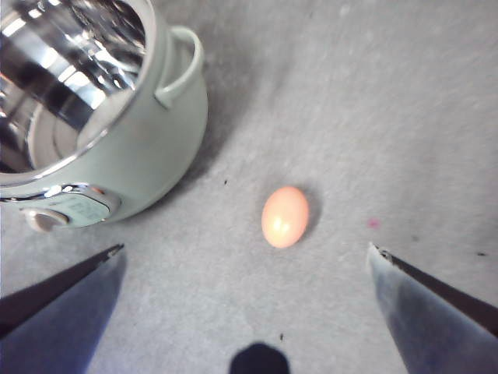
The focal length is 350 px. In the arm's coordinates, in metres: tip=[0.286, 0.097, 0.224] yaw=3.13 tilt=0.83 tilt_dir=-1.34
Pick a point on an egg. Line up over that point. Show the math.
Egg: at (285, 210)
Where the gripper would land: (309, 308)
Gap right in the image ≈ -0.013 m
Gap up in the image ≈ 0.080 m
Image right, in the arm's axes = (cos(yaw), sin(yaw)) = (cos(3.13), sin(3.13)) = (-1.000, 0.012)
Image up, in the arm's axes = (-sin(yaw), cos(yaw)) = (-0.012, -1.000)
Move = gap right * image right + gap up * image up = -0.013 * (-1.000, 0.012) + 0.080 * (-0.012, -1.000) = (0.012, -0.080) m
New position = tip + move = (0.286, 0.097) + (0.012, -0.080) = (0.298, 0.017) m
Length of the move = sqrt(0.012^2 + (-0.080)^2) = 0.081 m
Lined up to begin with (within 0.02 m)? 0.081 >= 0.02, so no
